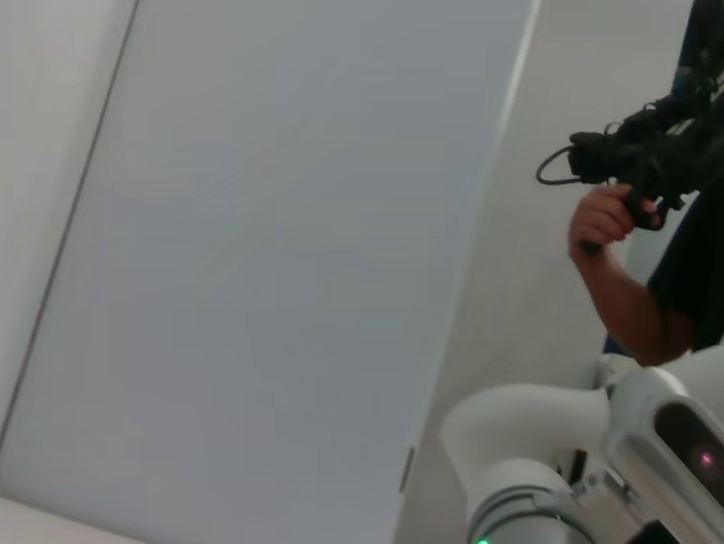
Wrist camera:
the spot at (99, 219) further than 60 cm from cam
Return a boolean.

true

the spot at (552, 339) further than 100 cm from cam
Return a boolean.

true

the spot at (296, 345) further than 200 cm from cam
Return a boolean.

false

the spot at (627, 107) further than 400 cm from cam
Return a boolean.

false

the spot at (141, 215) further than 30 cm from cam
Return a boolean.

true

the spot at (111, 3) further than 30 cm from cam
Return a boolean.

true

